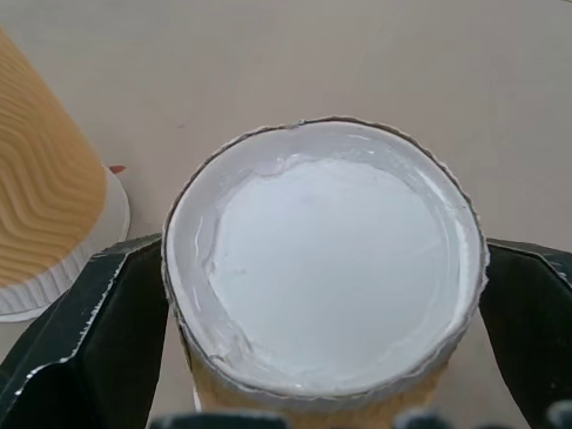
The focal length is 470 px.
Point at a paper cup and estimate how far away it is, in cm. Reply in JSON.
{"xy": [328, 253], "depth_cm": 7.6}
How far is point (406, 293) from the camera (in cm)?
7.2
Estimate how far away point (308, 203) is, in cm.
8.1
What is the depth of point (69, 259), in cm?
15.1
